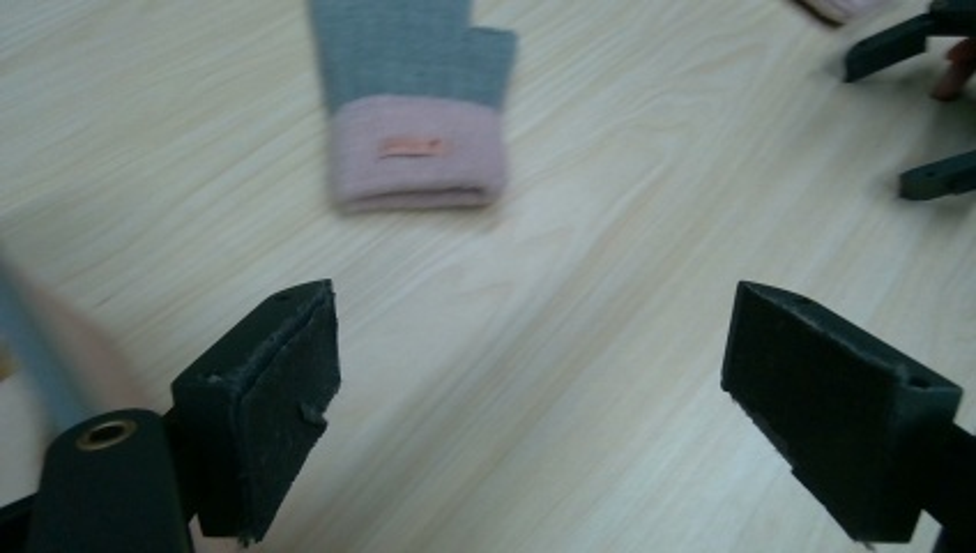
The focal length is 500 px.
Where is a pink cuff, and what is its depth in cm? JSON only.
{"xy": [413, 104], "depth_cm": 23.7}
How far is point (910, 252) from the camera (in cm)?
25.3
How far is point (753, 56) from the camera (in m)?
0.308
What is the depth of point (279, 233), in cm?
21.8
